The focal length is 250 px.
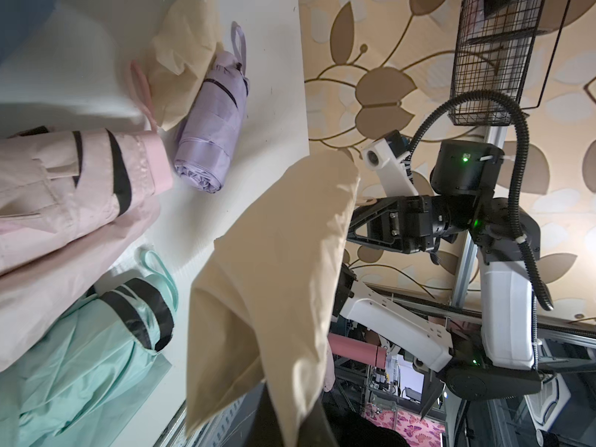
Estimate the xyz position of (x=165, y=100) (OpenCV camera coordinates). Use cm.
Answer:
(-11.7, -10.1, 21.6)

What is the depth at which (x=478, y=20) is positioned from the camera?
41.3cm

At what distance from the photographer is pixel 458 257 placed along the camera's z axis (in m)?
0.706

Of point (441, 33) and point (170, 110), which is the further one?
point (441, 33)

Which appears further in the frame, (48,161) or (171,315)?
(171,315)

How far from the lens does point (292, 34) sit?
0.510 meters

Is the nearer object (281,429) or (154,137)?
(281,429)

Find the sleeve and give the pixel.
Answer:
(282, 270)

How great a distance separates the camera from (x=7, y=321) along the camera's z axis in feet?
0.393

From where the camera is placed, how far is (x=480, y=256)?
0.367m

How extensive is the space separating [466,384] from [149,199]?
0.518 metres

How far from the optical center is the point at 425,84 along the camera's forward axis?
567 millimetres

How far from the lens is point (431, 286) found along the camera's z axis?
774 mm

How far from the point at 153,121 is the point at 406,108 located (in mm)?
564

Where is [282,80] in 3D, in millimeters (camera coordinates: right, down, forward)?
(-30, -260, 485)

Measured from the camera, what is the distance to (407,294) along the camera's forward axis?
81.9 cm

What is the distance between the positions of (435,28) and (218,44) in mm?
464

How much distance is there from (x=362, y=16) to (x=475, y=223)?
1.578 feet
